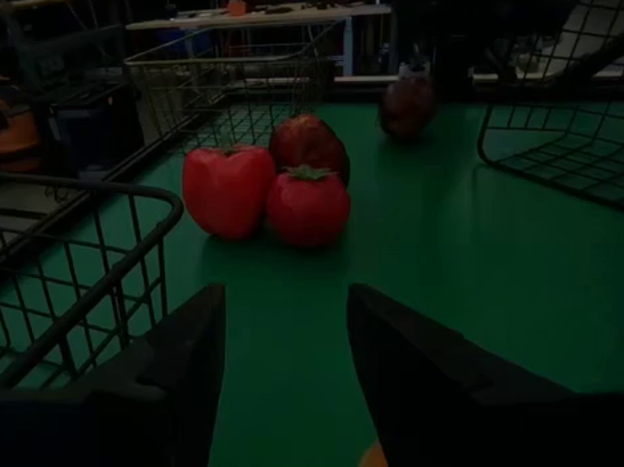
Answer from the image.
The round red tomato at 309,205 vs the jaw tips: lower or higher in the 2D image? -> higher
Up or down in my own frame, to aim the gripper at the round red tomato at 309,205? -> down
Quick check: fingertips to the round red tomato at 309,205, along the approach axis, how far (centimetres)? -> about 21.0 cm
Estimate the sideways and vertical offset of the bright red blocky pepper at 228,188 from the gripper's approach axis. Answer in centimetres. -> left 3.1 cm, down 2.8 cm
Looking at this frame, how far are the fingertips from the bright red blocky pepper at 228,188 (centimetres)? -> about 23.6 cm
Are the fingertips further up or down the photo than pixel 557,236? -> down
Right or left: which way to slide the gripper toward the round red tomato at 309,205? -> right
